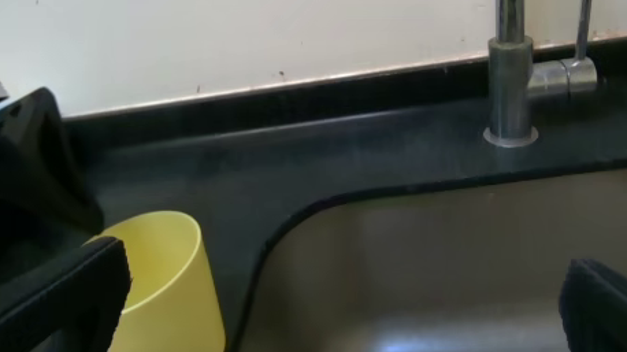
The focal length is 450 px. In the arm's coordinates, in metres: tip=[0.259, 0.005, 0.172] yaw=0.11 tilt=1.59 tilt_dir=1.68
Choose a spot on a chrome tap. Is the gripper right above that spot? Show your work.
Chrome tap: pixel (507, 2)
Spot straight below the gripper: below the image
Gap right in the image ≈ 0.121 m
Gap up in the image ≈ 0.297 m
Image right, in the arm's axes = (cos(yaw), sin(yaw)) = (cos(0.11), sin(0.11)) = (0.994, 0.110)
Image up, in the arm's axes = (-sin(yaw), cos(yaw)) = (-0.110, 0.994)
Move = gap right * image right + gap up * image up = 0.121 * (0.994, 0.110) + 0.297 * (-0.110, 0.994) = (0.088, 0.309) m
Target = tip + move = (0.259, 0.005) + (0.088, 0.309) = (0.347, 0.314) m
Distance to move = sqrt(0.088^2 + 0.309^2) = 0.321 m
Lined up (within 0.02 m)? 0.321 >= 0.02, so no
